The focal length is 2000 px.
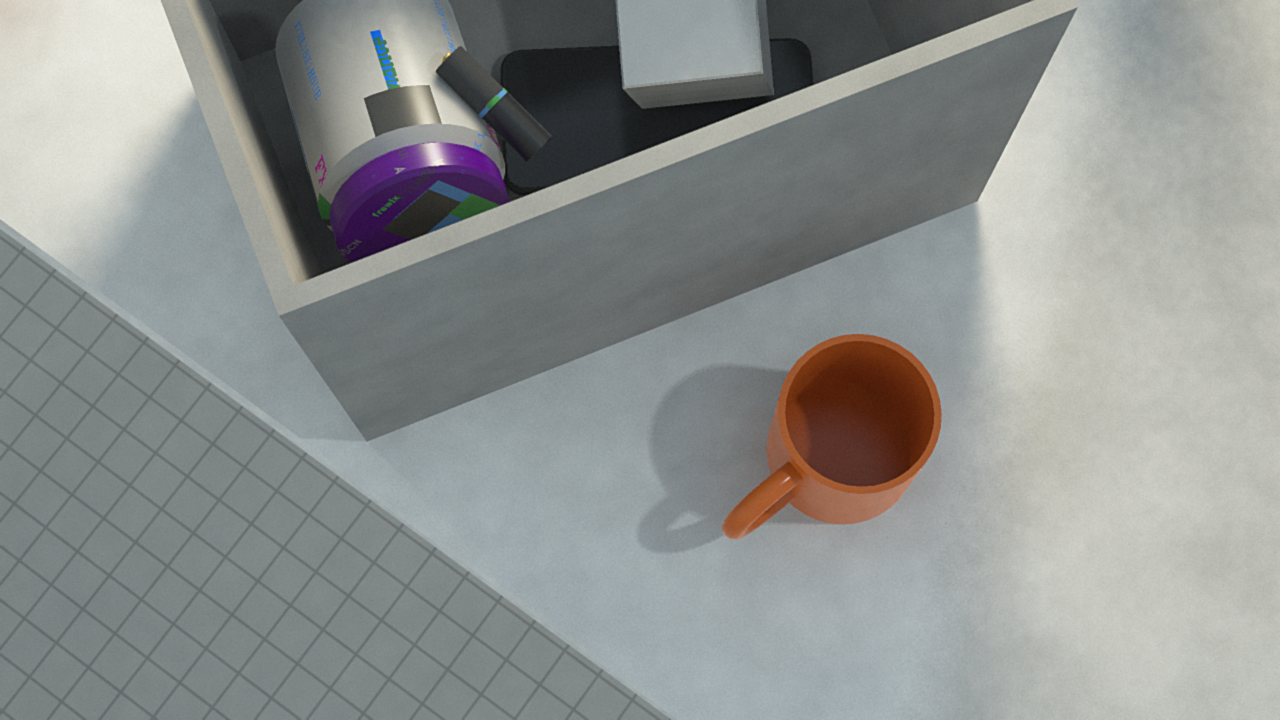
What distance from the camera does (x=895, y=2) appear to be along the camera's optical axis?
896 mm

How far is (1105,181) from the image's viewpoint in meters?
0.922

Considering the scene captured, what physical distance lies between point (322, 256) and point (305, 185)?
0.116 ft

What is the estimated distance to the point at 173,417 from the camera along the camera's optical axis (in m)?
1.678

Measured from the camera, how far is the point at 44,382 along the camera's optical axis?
5.530 feet

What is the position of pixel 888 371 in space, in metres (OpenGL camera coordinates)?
(0.106, -0.005, -0.854)

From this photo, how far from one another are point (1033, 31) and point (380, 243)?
260mm

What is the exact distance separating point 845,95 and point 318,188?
0.693 feet

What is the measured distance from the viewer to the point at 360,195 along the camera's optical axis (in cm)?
75.2

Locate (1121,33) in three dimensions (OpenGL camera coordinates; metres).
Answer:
(0.226, 0.154, -0.939)

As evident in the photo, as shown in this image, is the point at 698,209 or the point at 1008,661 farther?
the point at 1008,661

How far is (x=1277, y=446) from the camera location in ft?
2.928

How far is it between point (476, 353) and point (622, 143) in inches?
5.67

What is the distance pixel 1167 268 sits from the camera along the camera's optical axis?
912 mm

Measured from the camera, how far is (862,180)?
2.655 feet

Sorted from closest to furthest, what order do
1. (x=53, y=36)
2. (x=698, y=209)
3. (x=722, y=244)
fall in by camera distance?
(x=698, y=209) → (x=722, y=244) → (x=53, y=36)

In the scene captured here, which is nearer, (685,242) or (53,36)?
(685,242)

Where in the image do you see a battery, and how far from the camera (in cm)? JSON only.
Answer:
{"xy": [493, 103], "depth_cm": 76.9}
